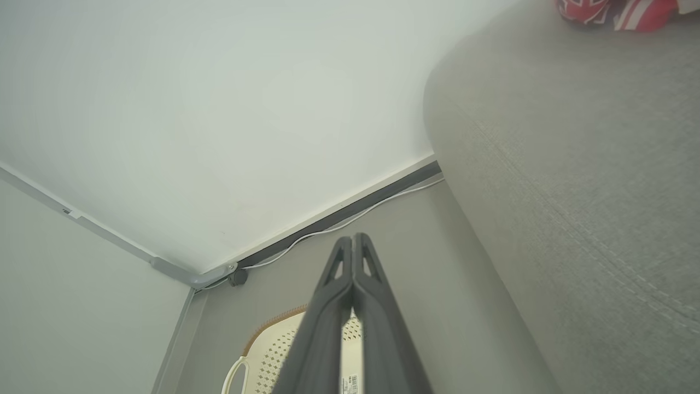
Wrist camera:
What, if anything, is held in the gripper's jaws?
Nothing
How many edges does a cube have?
Twelve
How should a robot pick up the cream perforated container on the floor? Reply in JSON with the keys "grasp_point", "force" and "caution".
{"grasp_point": "the rim or the handle", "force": "gentle but firm", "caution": "lift it slowly and keep it level in case there is something inside"}
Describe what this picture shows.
A closed dark gripper points toward the corner of a room with pale walls, where a cream perforated basket sits on a grey floor near a cable, beside a large grey upholstered piece of furniture with something red and white on top.
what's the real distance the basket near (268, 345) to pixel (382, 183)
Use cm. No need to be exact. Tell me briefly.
roughly 52 cm
